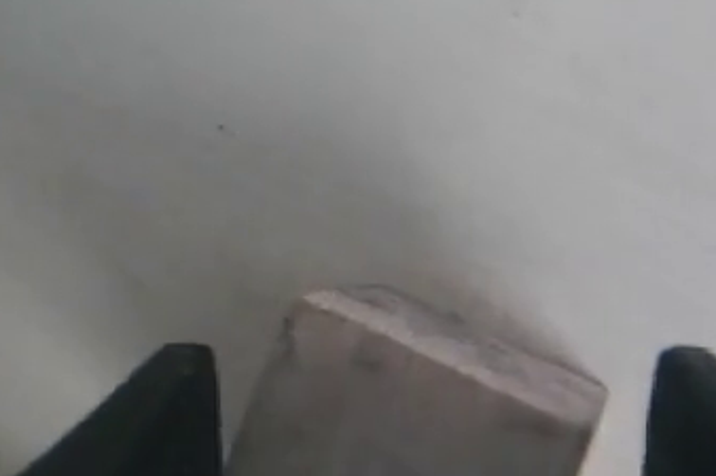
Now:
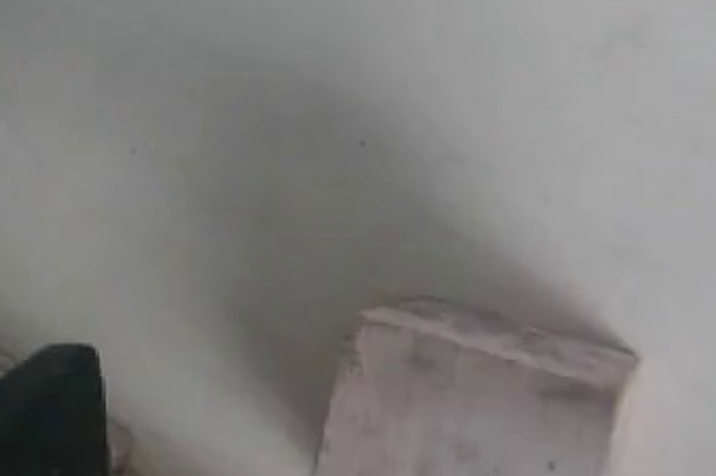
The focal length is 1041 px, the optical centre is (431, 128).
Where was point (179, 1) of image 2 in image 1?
out of view
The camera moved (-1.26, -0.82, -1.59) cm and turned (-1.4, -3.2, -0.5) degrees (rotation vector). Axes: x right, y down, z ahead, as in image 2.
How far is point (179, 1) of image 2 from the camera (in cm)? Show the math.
Match in image 1: out of view, so can't triangulate
Depth: about 20.8 cm
